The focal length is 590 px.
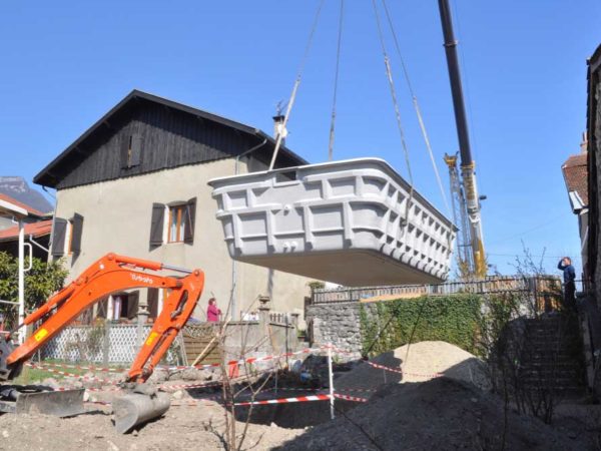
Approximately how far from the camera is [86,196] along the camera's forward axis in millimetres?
22188

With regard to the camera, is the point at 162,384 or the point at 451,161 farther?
the point at 451,161

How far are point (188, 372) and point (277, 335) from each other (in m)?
3.38

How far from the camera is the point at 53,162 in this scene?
22750 mm

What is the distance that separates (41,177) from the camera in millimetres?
23344

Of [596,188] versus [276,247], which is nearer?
[276,247]

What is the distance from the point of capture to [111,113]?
71.0 ft

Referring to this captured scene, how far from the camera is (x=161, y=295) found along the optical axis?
19.1 meters

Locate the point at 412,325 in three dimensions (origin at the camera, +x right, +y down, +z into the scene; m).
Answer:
(3.34, 2.98, 17.66)

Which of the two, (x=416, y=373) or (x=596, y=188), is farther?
(x=416, y=373)

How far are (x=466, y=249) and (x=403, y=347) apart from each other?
55.3 ft

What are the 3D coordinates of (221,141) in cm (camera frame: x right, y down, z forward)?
(-253, -269, 1900)

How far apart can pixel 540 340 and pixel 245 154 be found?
40.5 feet

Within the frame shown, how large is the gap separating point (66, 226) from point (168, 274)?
19.0 ft

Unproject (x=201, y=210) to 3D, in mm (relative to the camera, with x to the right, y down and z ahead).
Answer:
(-3098, -456, 18531)

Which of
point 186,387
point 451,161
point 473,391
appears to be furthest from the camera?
point 451,161

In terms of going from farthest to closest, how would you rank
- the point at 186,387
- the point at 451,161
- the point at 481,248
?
the point at 451,161, the point at 481,248, the point at 186,387

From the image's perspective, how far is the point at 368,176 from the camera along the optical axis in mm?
5629

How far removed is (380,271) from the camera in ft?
22.0

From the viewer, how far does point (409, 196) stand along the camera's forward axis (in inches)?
252

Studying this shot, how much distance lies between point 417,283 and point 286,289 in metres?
11.7

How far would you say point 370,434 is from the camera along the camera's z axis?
5266 mm

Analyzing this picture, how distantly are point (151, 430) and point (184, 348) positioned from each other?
7418 mm
